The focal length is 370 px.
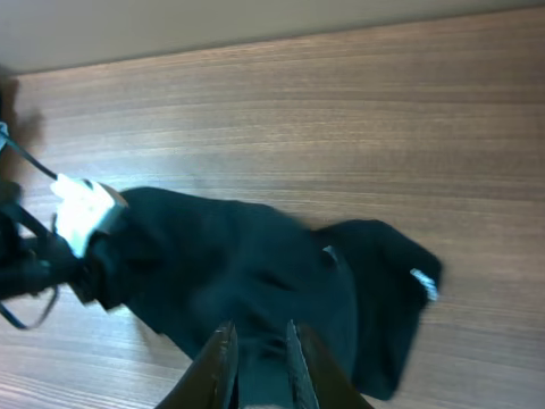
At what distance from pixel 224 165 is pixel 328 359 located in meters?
0.455

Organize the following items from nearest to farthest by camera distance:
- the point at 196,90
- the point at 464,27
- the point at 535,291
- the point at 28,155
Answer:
the point at 535,291 < the point at 464,27 < the point at 196,90 < the point at 28,155

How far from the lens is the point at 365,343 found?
0.381 metres

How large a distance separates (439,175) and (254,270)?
24.5cm

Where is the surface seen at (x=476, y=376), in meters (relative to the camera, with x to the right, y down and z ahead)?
(0.206, 0.174, 0.370)

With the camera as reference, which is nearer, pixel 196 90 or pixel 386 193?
pixel 386 193

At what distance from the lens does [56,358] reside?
0.500 metres

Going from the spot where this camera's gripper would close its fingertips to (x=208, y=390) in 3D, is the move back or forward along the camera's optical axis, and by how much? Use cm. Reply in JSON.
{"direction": "back", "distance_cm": 3.5}

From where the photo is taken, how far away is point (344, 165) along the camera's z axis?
0.465 m

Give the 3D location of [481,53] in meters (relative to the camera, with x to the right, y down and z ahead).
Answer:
(0.261, -0.188, 0.456)

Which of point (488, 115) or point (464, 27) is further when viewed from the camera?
point (464, 27)

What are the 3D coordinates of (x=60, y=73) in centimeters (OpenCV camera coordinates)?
(-37.9, -23.5, 65.1)

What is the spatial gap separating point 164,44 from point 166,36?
0.022 metres

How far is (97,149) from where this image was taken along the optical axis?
0.581m

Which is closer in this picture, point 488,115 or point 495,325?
point 495,325

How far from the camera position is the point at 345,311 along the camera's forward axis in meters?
0.393

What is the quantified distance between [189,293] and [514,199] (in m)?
0.391

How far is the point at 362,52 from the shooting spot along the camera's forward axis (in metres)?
0.501

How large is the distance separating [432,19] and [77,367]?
0.662m

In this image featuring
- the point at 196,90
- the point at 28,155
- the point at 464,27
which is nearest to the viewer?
the point at 464,27

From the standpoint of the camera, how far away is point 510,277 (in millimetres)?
385

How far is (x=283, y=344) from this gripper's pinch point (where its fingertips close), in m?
0.341

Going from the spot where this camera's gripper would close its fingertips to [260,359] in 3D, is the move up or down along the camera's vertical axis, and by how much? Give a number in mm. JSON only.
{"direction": "down", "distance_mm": 141}

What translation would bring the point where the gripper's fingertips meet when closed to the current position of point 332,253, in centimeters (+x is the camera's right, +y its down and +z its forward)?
(6.9, 2.2, 32.8)

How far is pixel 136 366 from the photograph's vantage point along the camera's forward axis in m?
0.466

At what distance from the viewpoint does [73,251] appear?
398 millimetres

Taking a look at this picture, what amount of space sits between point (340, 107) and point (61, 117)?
46.8 cm
